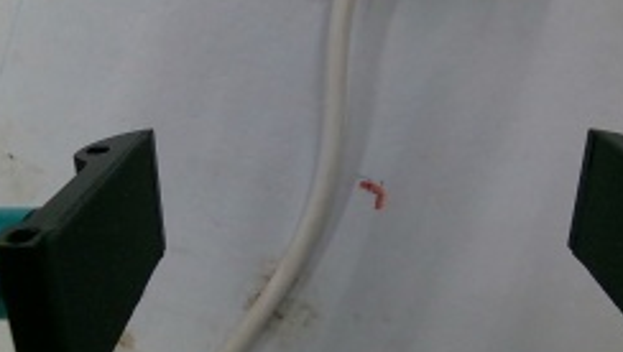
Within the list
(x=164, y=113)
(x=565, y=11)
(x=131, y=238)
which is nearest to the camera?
(x=131, y=238)

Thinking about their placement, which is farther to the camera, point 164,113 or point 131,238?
point 164,113

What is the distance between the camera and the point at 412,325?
0.641ft

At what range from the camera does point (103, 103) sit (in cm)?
20.9

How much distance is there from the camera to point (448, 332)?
0.635 ft

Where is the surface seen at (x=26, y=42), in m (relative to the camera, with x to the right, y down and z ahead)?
(-0.110, -0.052, 0.212)

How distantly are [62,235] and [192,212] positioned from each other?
0.433 ft

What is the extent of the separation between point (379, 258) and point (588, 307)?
0.072 m

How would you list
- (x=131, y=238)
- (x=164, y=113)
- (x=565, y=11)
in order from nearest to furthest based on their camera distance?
1. (x=131, y=238)
2. (x=565, y=11)
3. (x=164, y=113)

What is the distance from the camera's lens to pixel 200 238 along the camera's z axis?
205mm

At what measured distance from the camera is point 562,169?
0.612 feet

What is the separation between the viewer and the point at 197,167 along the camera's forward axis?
0.204 metres

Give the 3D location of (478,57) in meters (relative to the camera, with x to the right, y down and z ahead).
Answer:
(0.058, -0.041, 0.189)

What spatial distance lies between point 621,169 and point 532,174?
0.096m

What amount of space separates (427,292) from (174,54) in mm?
125

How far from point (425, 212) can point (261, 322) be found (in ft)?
0.230

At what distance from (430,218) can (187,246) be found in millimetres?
88

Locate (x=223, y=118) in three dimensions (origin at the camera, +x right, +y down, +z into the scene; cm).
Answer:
(-3.2, -2.1, 20.2)

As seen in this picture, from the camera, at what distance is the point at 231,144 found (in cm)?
20.2

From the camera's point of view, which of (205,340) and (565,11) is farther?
(205,340)

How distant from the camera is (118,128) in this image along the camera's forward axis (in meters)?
0.209

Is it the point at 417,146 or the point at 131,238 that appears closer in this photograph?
the point at 131,238

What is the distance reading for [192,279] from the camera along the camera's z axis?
0.206m
